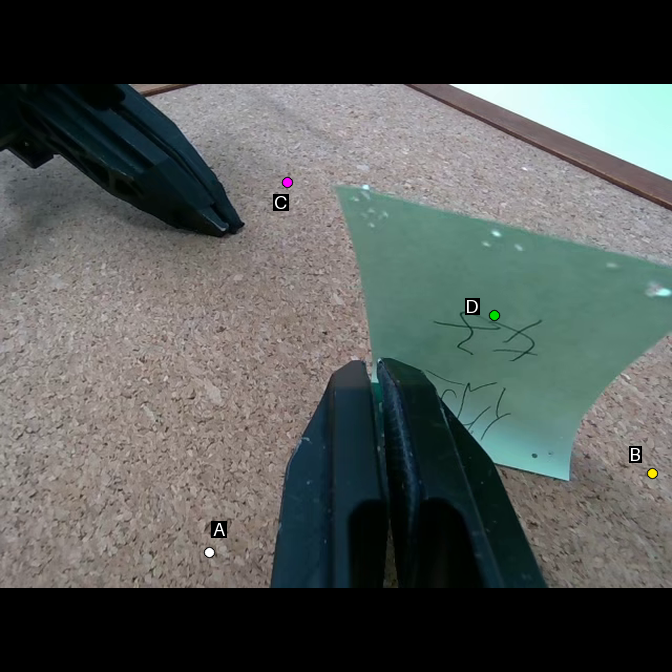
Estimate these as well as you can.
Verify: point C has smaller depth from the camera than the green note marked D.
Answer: No
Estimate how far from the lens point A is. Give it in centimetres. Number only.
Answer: 8.8
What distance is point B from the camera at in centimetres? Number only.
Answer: 9.8
